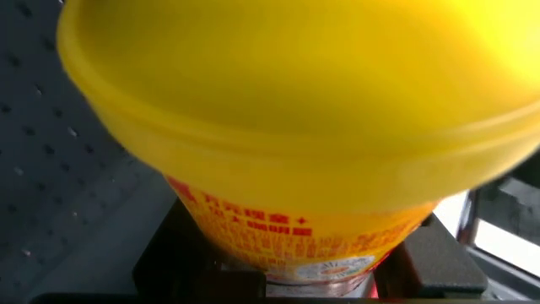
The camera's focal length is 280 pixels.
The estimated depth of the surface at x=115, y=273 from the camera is 281 mm.
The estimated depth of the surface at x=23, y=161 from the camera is 229 mm.
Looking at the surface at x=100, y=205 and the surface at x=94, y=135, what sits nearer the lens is the surface at x=94, y=135.
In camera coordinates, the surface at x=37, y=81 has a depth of 211 mm.
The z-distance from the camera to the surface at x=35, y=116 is 221 mm.
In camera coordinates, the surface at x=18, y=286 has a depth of 273 mm.
